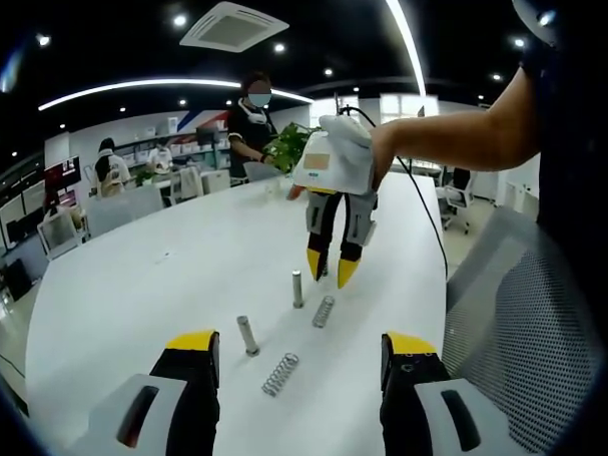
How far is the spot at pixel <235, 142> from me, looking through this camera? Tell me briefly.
Approximately 133.4 centimeters.
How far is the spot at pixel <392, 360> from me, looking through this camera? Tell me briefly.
Approximately 7.6 centimeters.
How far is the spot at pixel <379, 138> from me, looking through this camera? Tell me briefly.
Approximately 23.3 centimeters.
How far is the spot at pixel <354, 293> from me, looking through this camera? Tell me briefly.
Approximately 31.0 centimeters.
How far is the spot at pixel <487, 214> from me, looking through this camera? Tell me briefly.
Approximately 310.2 centimeters.
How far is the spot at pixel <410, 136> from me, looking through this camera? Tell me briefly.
Approximately 23.5 centimeters.
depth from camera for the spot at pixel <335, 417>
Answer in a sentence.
Its depth is about 13.3 centimeters.
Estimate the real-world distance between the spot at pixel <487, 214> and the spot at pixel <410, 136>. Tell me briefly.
Just about 458.9 centimeters.
